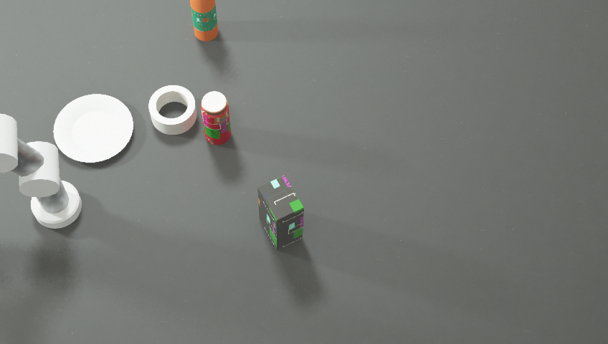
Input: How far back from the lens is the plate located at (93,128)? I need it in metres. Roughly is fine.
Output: around 2.2 meters
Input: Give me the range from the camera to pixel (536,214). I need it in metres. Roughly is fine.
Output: around 2.1 meters
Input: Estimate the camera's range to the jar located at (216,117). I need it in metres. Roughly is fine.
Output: around 2.1 meters
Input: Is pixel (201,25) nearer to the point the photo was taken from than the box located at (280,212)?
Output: no
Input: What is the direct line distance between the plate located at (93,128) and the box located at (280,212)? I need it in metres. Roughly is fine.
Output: around 0.6 meters
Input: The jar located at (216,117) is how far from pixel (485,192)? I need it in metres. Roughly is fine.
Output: around 0.6 meters
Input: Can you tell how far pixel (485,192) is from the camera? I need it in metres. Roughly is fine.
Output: around 2.1 meters
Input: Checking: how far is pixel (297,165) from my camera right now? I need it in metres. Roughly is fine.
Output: around 2.2 meters
